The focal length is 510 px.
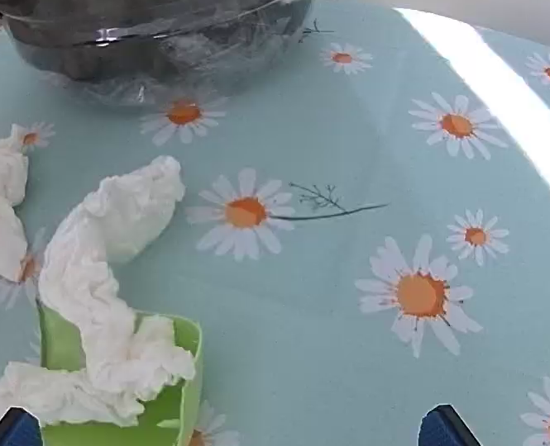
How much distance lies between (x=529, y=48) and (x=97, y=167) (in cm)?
36.5

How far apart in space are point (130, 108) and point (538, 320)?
11.60 inches

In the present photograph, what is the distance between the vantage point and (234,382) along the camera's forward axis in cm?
22.4

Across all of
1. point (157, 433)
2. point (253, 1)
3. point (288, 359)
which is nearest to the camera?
point (157, 433)

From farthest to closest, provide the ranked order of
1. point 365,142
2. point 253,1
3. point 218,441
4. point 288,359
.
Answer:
point 365,142 > point 253,1 > point 288,359 > point 218,441

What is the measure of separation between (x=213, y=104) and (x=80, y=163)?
0.099 metres

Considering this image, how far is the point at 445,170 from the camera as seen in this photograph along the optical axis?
300mm

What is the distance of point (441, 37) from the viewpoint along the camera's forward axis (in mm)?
392

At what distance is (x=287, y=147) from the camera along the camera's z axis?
31.5 cm

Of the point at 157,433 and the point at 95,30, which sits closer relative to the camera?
the point at 157,433

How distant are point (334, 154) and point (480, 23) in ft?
0.876

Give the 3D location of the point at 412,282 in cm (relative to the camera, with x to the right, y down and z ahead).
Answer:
(7.1, 3.0, 25.3)

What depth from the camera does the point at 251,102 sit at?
1.127ft

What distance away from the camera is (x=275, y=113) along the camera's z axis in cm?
33.5

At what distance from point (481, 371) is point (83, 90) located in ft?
1.018

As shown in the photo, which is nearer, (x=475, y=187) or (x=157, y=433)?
(x=157, y=433)

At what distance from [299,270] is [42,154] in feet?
0.652

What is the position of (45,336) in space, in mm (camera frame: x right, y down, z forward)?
(-112, 54, 226)

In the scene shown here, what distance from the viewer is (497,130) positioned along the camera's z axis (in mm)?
323

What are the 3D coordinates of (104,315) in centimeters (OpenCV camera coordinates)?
(-6.8, 3.7, 19.5)

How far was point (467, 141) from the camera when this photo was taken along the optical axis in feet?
1.033

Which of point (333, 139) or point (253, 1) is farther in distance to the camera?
point (333, 139)

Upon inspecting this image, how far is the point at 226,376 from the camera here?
0.742 feet
